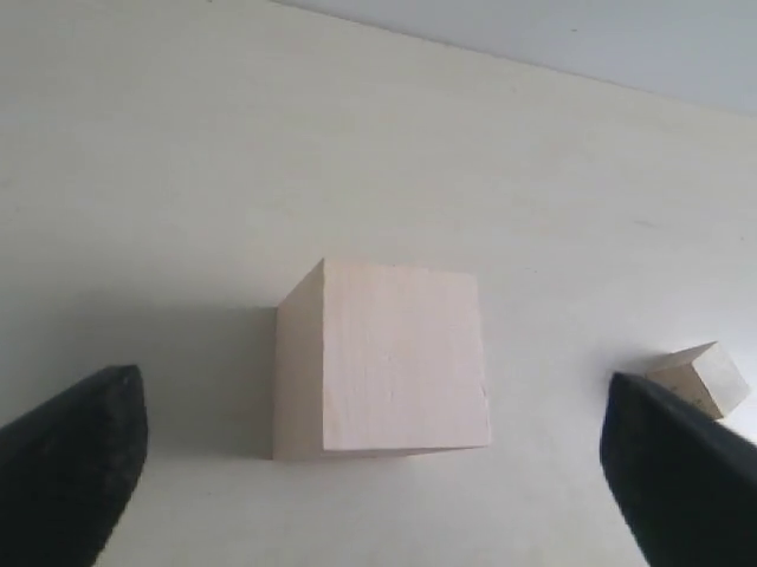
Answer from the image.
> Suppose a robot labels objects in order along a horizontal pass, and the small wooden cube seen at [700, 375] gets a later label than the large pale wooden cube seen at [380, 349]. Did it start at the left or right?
left
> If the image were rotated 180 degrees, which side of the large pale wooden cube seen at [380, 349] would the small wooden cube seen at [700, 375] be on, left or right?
left
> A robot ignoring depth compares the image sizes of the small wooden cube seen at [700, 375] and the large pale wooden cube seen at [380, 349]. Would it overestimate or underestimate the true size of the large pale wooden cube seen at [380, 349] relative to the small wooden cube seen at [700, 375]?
overestimate
